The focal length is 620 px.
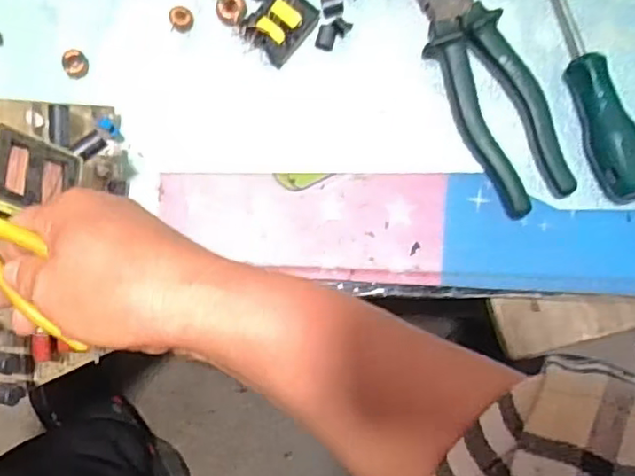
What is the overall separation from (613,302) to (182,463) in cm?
49.7

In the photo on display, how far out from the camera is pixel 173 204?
44.7 cm

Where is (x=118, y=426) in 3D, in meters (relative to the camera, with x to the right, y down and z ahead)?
(-0.207, 0.196, 0.624)

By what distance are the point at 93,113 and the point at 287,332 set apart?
0.264 metres

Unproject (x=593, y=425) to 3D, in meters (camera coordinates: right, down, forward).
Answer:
(0.088, 0.061, 0.210)

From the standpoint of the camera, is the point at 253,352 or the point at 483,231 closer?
the point at 253,352

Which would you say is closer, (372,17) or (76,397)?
(372,17)

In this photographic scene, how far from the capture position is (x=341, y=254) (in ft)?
1.457

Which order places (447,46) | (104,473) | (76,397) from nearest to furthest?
(447,46) → (104,473) → (76,397)

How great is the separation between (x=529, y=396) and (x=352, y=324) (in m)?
0.065

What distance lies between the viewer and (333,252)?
444 mm

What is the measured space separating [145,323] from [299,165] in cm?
24.2

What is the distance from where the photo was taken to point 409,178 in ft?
1.452

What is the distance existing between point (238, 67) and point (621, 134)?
256 millimetres

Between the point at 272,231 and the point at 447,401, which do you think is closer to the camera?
the point at 447,401

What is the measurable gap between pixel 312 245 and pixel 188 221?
91 mm

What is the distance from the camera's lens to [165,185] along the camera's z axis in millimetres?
450

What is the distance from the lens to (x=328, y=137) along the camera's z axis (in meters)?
0.450

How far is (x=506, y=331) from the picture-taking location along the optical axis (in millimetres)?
455

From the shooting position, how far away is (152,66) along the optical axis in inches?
17.94

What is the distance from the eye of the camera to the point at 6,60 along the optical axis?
17.94 inches

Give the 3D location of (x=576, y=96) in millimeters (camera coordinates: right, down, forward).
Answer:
(168, -92, 433)

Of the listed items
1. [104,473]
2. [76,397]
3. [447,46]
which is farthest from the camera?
[76,397]
